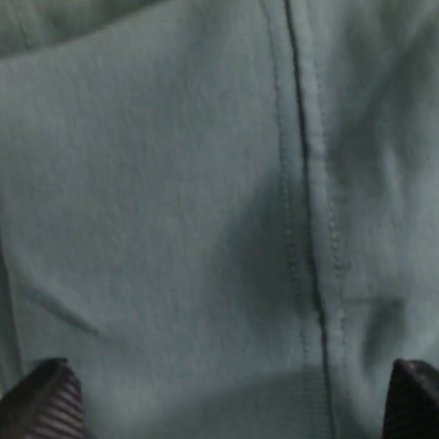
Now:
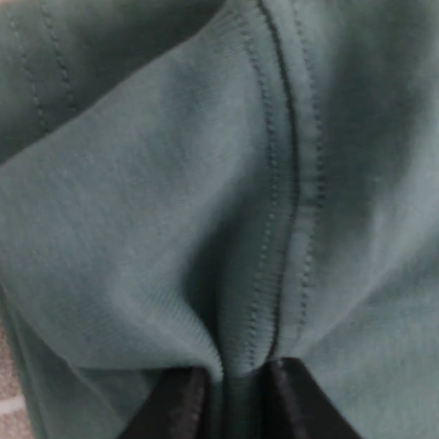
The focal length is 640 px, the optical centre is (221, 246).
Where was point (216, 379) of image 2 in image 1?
moved
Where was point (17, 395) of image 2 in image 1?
out of view
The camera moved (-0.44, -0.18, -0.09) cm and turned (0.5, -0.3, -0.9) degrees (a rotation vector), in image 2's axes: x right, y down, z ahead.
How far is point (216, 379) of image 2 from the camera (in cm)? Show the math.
Match in image 1: it moved, so can't triangulate
Estimated depth ≈ 10.7 cm
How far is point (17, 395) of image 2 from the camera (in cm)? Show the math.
Match in image 1: out of view, so can't triangulate
Estimated depth ≈ 12.7 cm
